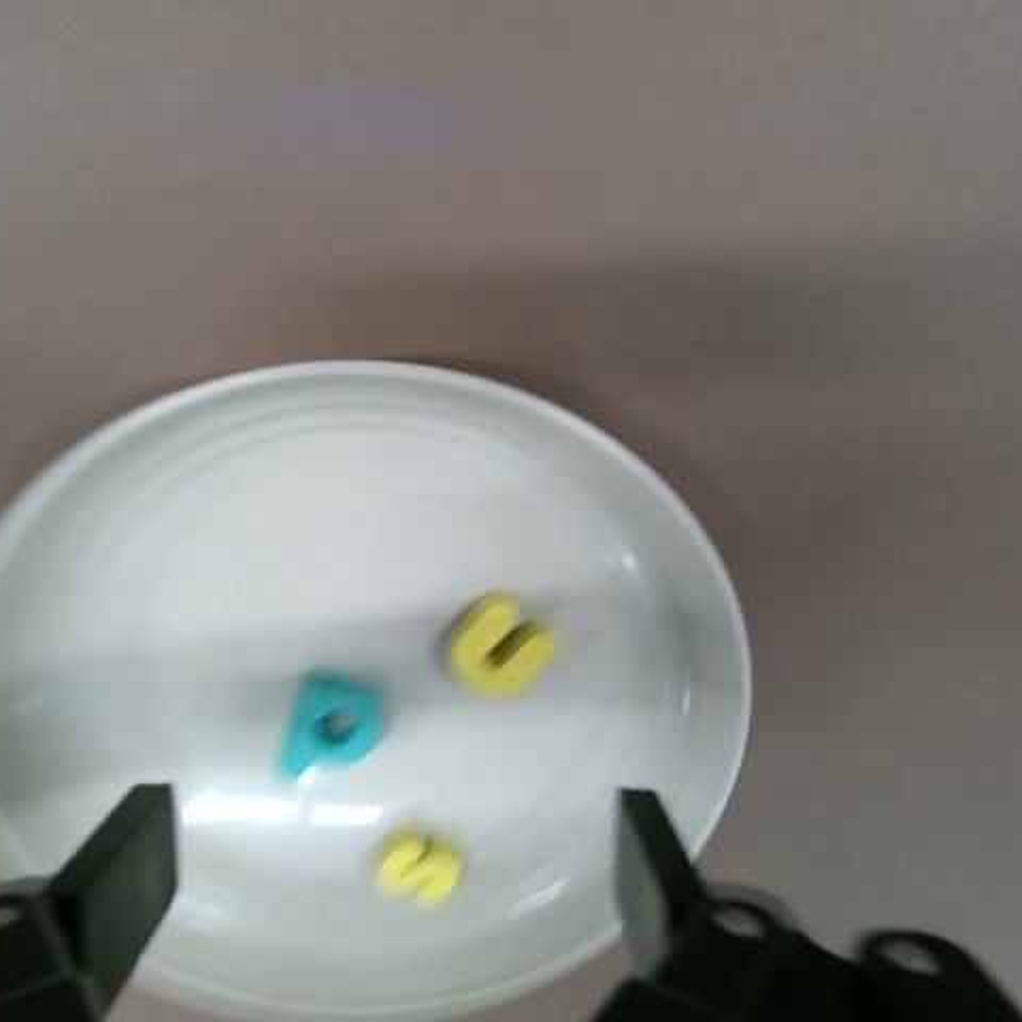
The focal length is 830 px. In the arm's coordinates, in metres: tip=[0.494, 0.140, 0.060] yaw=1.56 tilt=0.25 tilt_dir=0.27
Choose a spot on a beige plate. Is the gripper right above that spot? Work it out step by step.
Beige plate: at (152, 575)
Going straight down, the gripper lands at: (397, 655)
Error right in the image: about -0.061 m
Error up in the image: about 0.027 m
Image right, in the arm's axes = (cos(yaw), sin(yaw)) = (cos(1.56), sin(1.56)) = (0.011, 1.000)
Image up, in the arm's axes = (-sin(yaw), cos(yaw)) = (-1.000, 0.011)
Move = error right * image right + error up * image up = -0.061 * (0.011, 1.000) + 0.027 * (-1.000, 0.011) = (-0.028, -0.061) m
New position = tip + move = (0.494, 0.140) + (-0.028, -0.061) = (0.466, 0.079) m
Length of the move = sqrt((-0.028)^2 + (-0.061)^2) = 0.067 m
Lined up (within 0.02 m)? 0.067 >= 0.02, so no
